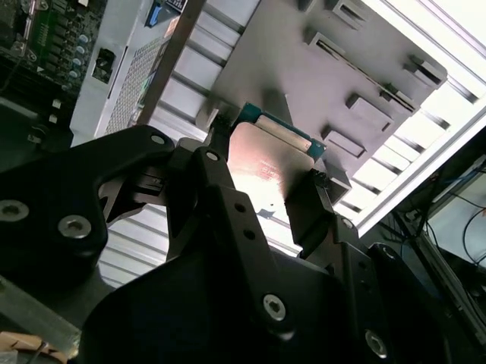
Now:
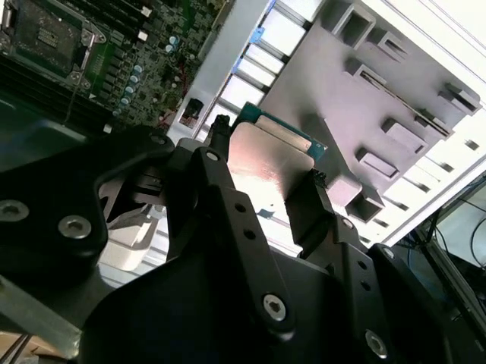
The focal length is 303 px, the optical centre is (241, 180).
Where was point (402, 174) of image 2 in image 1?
[370, 154]
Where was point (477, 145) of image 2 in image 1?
[448, 124]
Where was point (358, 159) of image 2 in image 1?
[323, 137]
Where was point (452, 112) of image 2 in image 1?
[418, 87]
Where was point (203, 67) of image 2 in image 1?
[107, 11]
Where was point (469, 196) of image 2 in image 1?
[461, 190]
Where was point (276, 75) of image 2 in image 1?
[231, 47]
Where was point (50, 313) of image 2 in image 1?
on the gripper
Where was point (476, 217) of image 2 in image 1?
[468, 212]
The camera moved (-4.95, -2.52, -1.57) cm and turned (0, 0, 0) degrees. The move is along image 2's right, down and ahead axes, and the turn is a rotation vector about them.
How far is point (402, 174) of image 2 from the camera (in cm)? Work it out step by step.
Match in image 1: (370, 154)
Lens distortion: small
Corrected for the turn = (370, 154) rotated by (0, 0, 0) degrees = (370, 154)
Parallax in x = 370 - 402 = -32 px
Pixels from centre = 370 - 241 = 129 px
Depth = (focal length × move right - pixels from centre × move ahead) / parallax = (303 × (-4.95) - 129 × (-1.57)) / (-32) = (-1499.85 - (-202.53)) / (-32) = -1297.32 / (-32) = 40.5 cm
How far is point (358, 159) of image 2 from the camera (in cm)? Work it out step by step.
Match in image 1: (323, 137)
Lens distortion: small
Corrected for the turn = (323, 137) rotated by (0, 0, 0) degrees = (323, 137)
Parallax in x = 323 - 358 = -35 px
Pixels from centre = 323 - 241 = 82 px
Depth = (focal length × move right - pixels from centre × move ahead) / parallax = (303 × (-4.95) - 82 × (-1.57)) / (-35) = (-1499.85 - (-128.74)) / (-35) = -1371.11 / (-35) = 39.2 cm
